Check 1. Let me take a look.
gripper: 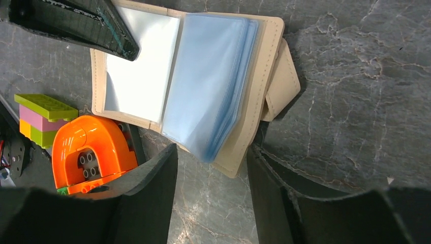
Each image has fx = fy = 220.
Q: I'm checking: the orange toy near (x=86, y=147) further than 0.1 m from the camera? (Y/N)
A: Y
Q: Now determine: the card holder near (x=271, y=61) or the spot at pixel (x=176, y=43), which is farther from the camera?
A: spot at pixel (x=176, y=43)
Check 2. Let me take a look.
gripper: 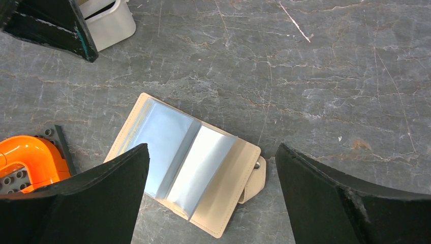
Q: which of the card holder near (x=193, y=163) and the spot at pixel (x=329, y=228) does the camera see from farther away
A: card holder near (x=193, y=163)
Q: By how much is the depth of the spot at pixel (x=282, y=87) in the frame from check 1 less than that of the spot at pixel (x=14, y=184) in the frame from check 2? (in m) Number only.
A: 0.123
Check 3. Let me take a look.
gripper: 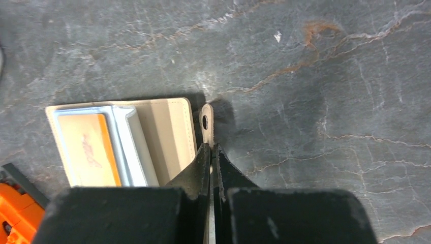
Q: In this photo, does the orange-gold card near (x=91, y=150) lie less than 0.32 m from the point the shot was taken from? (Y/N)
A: Y
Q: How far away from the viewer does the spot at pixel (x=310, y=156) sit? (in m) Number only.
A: 0.141
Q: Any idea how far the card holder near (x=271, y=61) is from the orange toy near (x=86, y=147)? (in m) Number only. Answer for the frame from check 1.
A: 0.190
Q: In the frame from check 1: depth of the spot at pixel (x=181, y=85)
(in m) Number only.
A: 0.161
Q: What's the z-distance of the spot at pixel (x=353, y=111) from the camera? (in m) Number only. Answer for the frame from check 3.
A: 0.126
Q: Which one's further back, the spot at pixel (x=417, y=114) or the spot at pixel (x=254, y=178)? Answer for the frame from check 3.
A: spot at pixel (x=254, y=178)
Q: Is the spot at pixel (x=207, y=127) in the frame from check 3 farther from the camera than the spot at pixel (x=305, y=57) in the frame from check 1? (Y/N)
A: Y
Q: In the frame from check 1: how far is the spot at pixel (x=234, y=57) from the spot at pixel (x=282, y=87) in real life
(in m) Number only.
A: 0.034
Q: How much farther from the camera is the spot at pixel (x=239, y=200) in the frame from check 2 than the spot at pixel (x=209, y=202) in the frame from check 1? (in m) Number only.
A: 0.053
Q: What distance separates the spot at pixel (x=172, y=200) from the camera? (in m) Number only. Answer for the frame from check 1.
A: 0.122
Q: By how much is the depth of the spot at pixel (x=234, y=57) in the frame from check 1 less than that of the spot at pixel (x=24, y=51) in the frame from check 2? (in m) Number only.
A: 0.175
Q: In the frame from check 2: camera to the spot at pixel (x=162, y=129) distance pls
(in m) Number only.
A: 0.247
